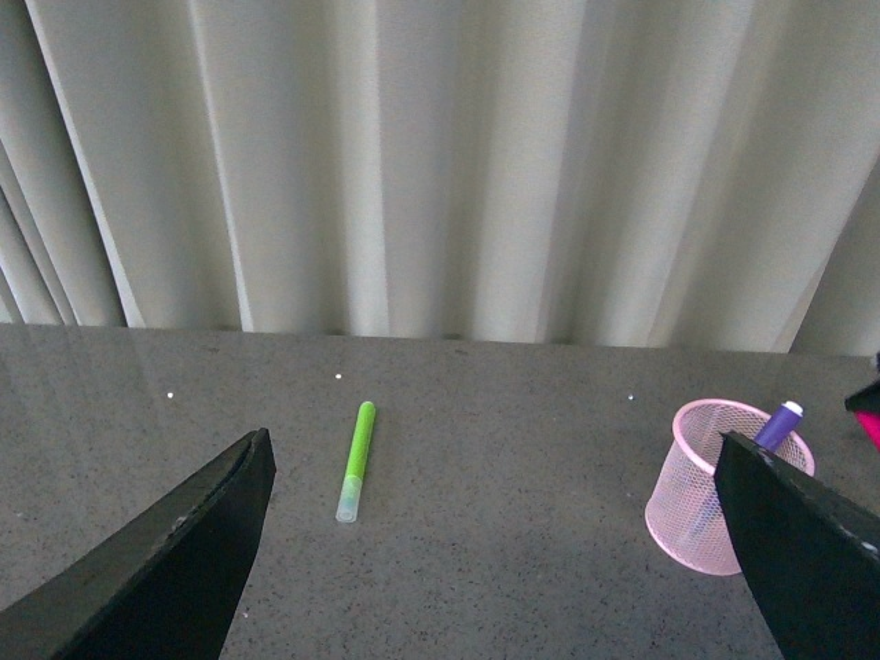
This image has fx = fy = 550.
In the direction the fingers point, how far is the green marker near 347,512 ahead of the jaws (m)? Approximately 0.224 meters.
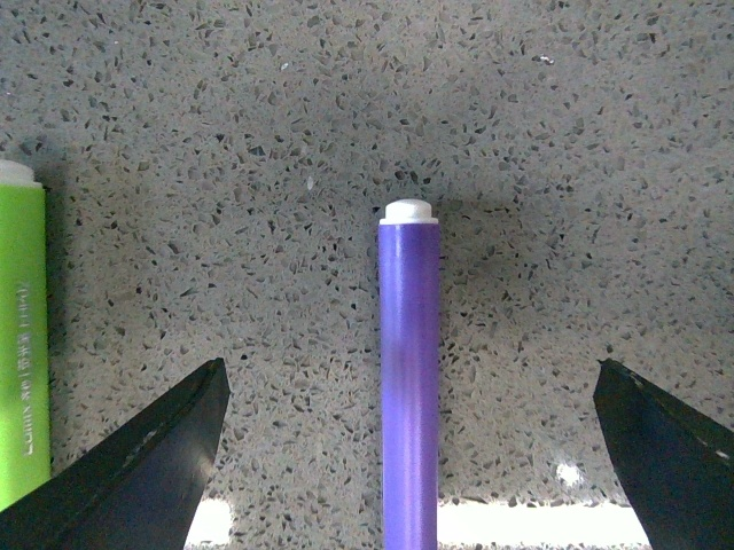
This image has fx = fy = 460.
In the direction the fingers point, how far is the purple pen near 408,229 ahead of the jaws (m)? Approximately 0.027 meters.
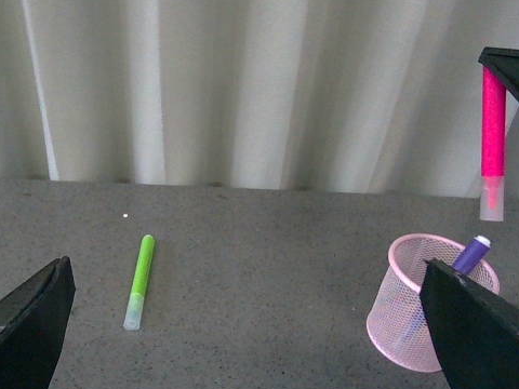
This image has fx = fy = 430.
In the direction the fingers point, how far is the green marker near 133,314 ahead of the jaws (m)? Approximately 0.234 meters.
